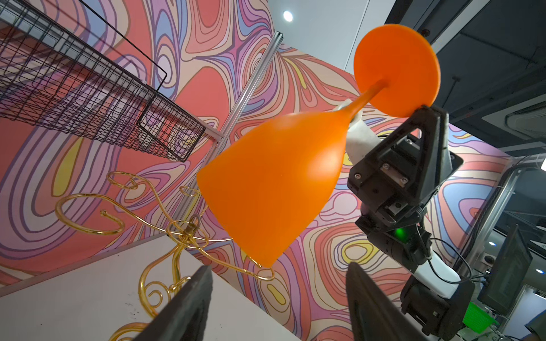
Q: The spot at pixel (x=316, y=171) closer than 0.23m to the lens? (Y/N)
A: Y
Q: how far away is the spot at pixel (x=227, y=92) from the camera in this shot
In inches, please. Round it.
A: 30in
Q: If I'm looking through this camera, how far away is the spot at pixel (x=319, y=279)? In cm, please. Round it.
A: 76cm
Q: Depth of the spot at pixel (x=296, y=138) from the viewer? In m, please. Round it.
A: 0.12m
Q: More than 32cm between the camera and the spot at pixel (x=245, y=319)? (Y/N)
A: Y
